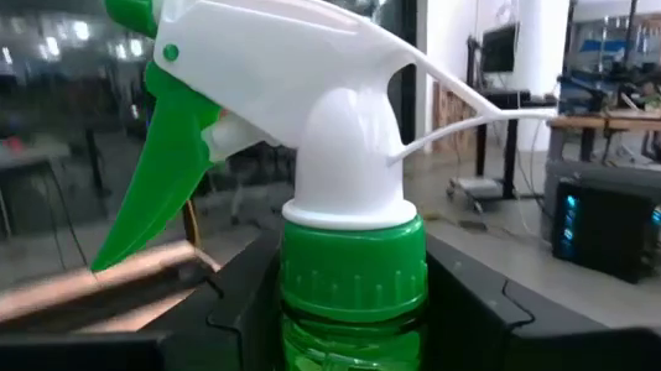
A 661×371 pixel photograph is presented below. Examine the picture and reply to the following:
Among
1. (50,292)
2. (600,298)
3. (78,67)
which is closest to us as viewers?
(50,292)

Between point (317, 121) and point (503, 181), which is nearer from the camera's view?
point (317, 121)

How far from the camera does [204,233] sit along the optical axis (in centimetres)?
307.9

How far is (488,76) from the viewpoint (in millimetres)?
3303

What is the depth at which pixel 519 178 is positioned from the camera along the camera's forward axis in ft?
11.683

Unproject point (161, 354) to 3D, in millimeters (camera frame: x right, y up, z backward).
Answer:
(-15, -15, -34)

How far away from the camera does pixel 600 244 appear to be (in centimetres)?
233.7

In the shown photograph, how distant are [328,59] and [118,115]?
390.3 cm

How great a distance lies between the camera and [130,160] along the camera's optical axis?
3555 millimetres

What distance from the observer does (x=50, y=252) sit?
9.033 ft

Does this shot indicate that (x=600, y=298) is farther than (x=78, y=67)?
No

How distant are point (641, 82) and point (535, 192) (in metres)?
1.055

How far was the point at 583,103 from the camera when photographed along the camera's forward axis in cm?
278.7

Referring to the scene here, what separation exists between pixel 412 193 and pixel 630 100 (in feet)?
6.050

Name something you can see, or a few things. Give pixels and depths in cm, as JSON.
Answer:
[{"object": "green collar", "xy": [354, 293], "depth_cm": 7.5}, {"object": "green translucent sprayer", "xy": [343, 165], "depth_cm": 7.7}]

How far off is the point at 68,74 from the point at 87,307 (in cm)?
339.7

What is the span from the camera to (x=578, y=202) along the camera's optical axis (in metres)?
2.391

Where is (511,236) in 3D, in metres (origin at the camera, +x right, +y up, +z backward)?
(1.270, -0.359, -2.881)
